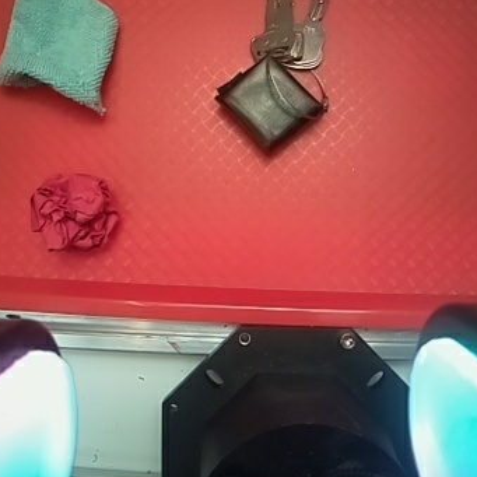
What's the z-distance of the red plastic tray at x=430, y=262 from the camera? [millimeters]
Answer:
286 millimeters.
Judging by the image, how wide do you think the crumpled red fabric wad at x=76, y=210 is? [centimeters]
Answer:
4.8 centimeters.
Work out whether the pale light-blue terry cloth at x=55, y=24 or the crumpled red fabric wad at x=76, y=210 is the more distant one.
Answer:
The pale light-blue terry cloth.
